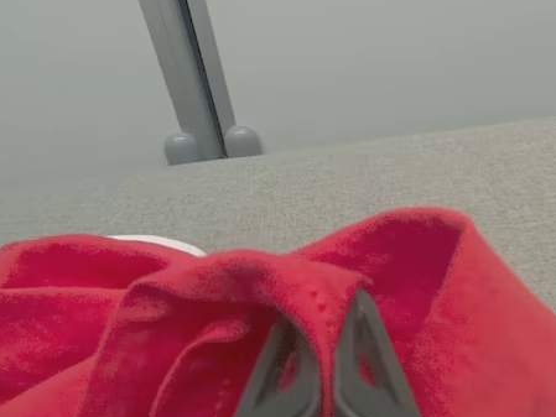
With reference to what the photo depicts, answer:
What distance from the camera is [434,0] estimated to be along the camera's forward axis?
0.618m

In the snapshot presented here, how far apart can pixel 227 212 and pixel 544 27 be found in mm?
464

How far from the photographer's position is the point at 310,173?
34.6cm

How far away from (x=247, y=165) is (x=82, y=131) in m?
0.415

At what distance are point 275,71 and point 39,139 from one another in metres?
0.290

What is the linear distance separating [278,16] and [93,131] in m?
0.255

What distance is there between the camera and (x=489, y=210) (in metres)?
0.285

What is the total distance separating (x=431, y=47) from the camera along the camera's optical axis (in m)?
0.644

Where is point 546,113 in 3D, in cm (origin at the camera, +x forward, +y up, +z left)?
(67.3, 10.6, -29.9)

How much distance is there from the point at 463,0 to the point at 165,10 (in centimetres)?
30.3

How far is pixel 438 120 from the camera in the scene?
0.686 metres

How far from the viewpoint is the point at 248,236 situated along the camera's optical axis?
29.4cm

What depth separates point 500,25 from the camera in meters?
0.625

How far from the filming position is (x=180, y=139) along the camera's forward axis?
2.374ft

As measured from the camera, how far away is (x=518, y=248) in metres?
0.257

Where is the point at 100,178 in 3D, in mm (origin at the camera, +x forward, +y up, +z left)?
(398, 18, 113)

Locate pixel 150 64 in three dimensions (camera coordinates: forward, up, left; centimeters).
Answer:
(68.0, 15.4, 13.7)
